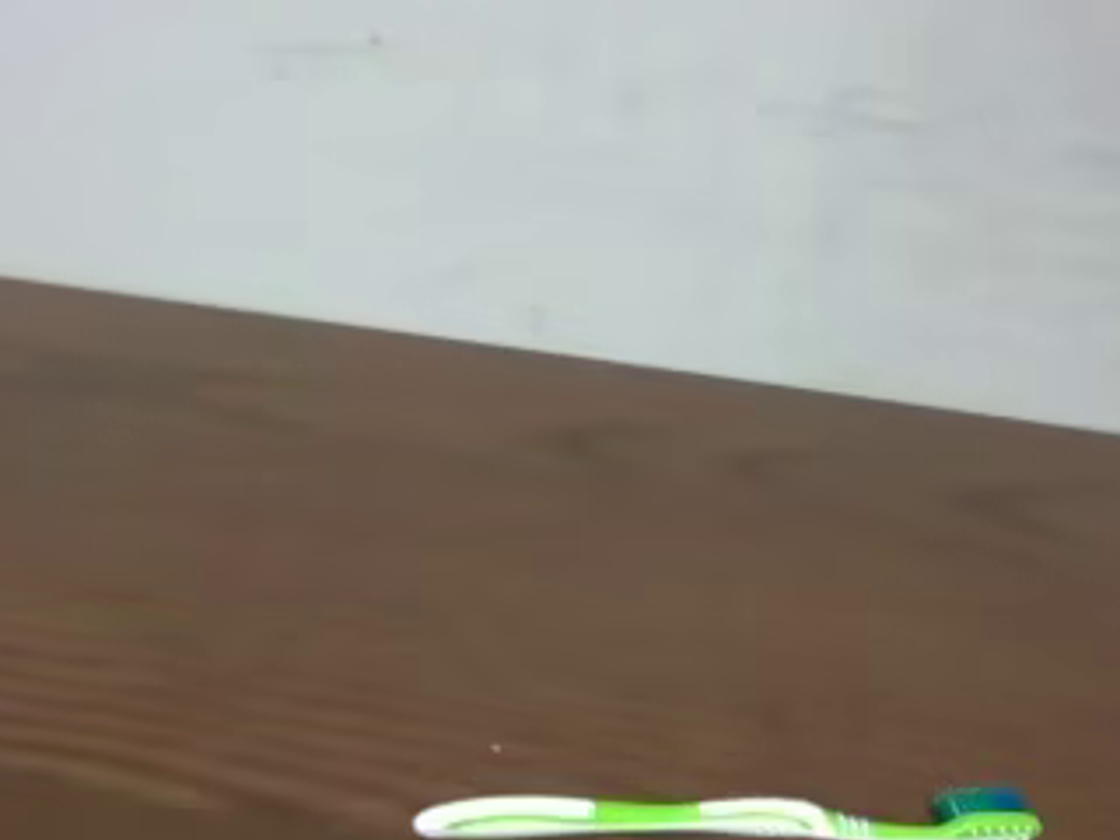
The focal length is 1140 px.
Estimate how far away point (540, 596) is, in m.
0.423
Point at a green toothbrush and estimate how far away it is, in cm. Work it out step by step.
Location: (981, 817)
Opposite edges: (414, 820), (1037, 820)
Size in pixels = 1037 - 414 = 623 px
Physical size ≈ 18.9 cm
Distance = focal length * physical size / size in pixels = 1140 * 18.9 / 623 = 34.6 cm
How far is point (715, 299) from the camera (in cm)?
59.1
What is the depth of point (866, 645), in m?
0.425
